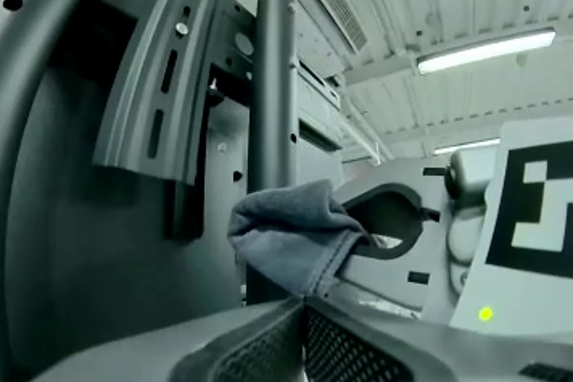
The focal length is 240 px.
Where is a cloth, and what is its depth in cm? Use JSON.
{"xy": [295, 231], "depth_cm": 15.2}
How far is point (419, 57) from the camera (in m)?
1.676
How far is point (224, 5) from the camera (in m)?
0.239
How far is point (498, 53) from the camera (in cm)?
145.4
